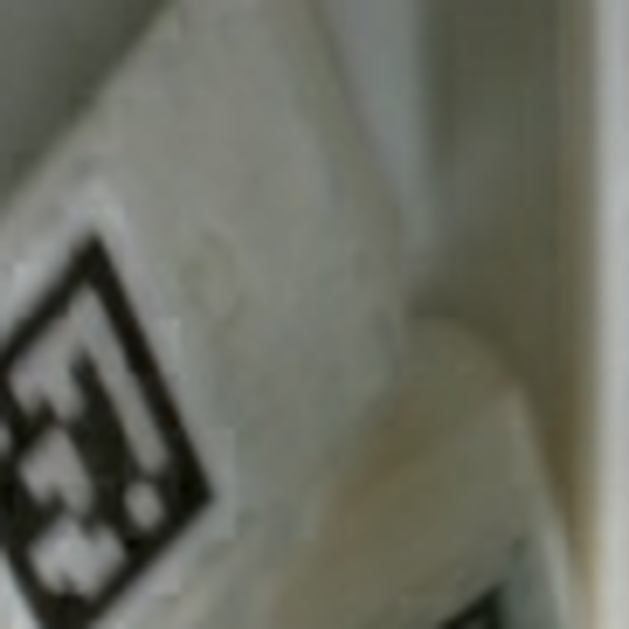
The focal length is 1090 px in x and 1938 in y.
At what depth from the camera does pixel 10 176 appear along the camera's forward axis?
0.140m

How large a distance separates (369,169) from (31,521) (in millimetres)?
44

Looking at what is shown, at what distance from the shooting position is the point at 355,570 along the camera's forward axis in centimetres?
11.1

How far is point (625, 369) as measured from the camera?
4.49 inches

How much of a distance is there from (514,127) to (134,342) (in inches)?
2.07

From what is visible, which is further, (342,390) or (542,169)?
(542,169)

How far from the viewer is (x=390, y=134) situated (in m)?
0.137

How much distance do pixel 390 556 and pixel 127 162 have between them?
0.110 feet

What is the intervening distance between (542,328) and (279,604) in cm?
4.5

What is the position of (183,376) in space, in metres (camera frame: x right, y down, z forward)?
(-0.013, 0.004, 0.110)

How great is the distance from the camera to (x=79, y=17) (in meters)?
0.137

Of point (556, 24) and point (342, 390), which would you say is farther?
point (556, 24)

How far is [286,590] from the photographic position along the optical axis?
4.53 inches

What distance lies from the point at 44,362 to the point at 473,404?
4.8 centimetres

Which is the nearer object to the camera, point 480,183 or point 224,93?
point 224,93

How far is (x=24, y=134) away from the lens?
139 millimetres

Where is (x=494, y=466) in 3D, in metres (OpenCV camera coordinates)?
(0.019, 0.009, 0.115)

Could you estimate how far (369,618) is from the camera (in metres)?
0.105

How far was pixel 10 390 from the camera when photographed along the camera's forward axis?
0.111 m

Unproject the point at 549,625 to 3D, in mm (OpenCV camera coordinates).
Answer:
(20, 15, 92)
